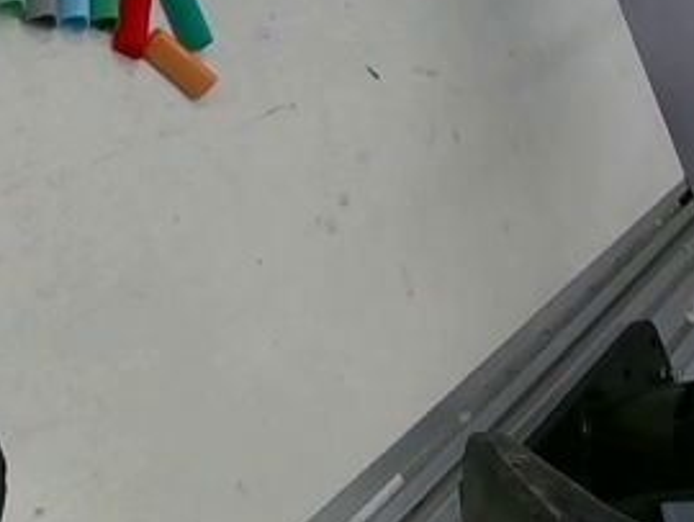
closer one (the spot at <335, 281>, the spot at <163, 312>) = The spot at <163, 312>.
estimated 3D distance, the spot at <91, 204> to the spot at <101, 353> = 5.5 cm.
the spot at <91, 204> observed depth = 36.5 cm.
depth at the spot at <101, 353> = 35.4 cm.
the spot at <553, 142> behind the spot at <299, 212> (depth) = 16.3 cm.
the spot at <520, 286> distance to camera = 55.1 cm.
